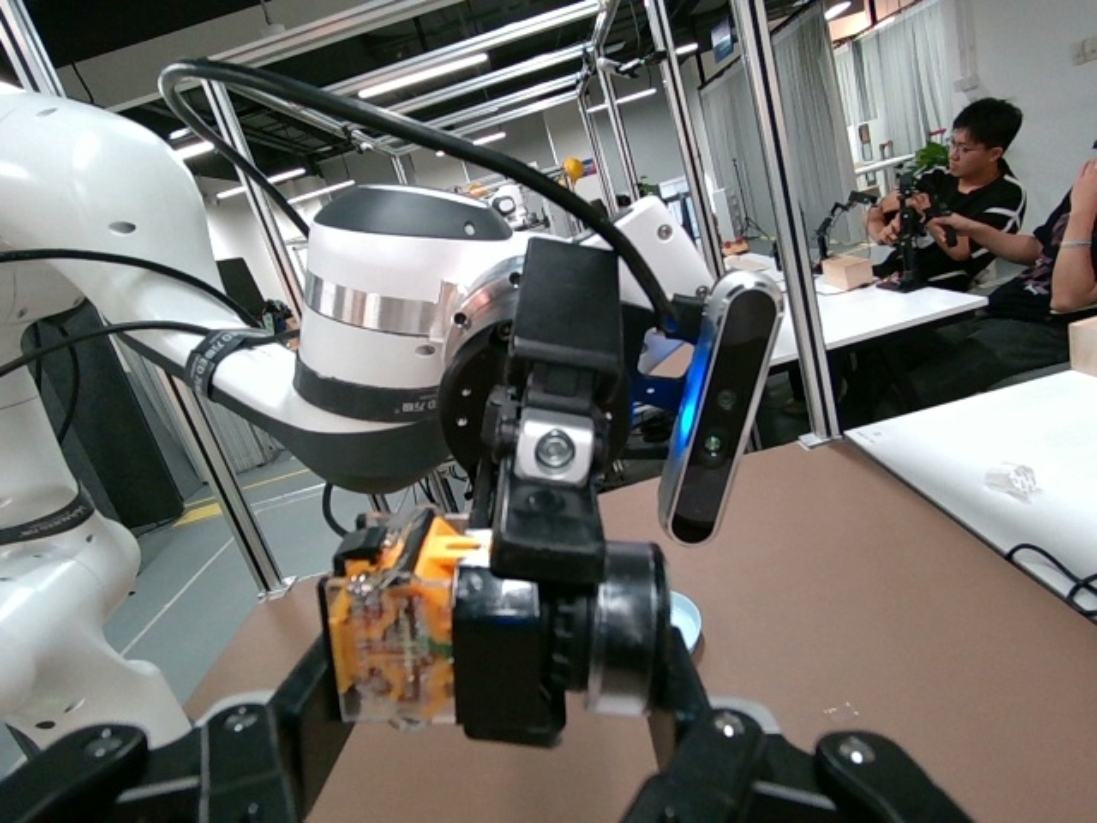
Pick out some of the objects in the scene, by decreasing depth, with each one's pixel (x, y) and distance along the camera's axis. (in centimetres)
- white table: [868, 312], 222.1 cm
- white table: [1048, 426], 111.5 cm
- clear plastic wrapper: [1019, 480], 98.4 cm

